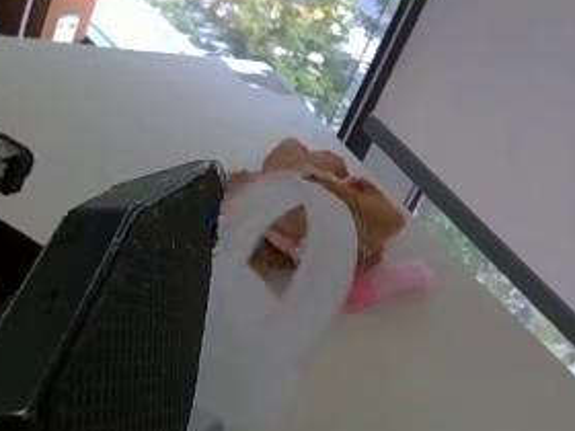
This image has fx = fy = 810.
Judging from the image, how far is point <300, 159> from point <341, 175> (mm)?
49
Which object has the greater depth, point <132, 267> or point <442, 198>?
point <442, 198>
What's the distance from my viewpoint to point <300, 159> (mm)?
586
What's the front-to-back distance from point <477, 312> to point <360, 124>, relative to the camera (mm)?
502
